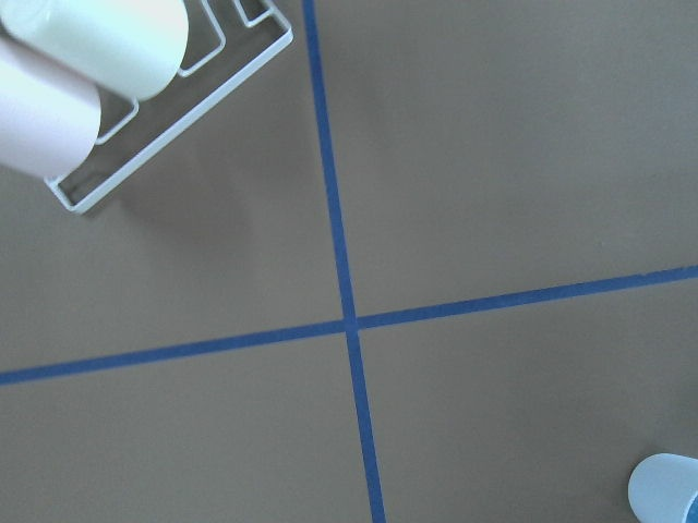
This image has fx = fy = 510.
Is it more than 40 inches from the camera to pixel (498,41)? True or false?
false

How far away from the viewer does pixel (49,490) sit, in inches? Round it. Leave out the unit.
15

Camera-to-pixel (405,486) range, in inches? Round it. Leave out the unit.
15

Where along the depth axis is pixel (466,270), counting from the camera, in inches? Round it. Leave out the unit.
16

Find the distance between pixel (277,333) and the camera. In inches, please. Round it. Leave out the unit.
16

